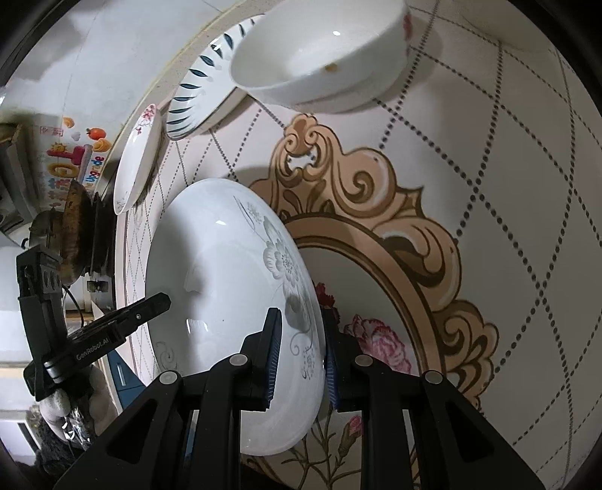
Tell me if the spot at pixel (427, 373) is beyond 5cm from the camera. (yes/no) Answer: yes
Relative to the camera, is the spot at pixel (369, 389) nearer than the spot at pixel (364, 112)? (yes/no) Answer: yes
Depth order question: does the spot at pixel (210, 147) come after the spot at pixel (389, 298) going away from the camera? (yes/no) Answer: yes
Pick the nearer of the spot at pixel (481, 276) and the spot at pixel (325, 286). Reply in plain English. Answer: That would be the spot at pixel (481, 276).
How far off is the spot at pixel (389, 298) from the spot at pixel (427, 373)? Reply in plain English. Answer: Somewhere around 4.5cm.
